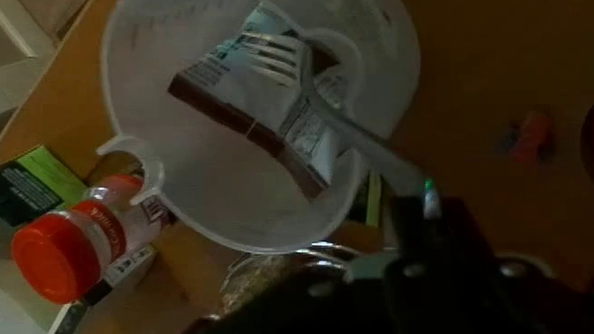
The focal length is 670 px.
I'm trying to tell which is farther from the camera, the spot at column 154, row 101 or the spot at column 36, row 22.
Answer: It would be the spot at column 36, row 22.
How much farther off is the spot at column 150, row 135 than the spot at column 436, row 204? Use cm.
Answer: Roughly 15.1 centimeters.
depth from camera for the spot at column 220, row 197
Use cm.
Answer: Close to 31.5 centimeters.
Of the spot at column 462, row 74 and the spot at column 276, row 34, which lies nearer to the camera?
Answer: Should be the spot at column 276, row 34.
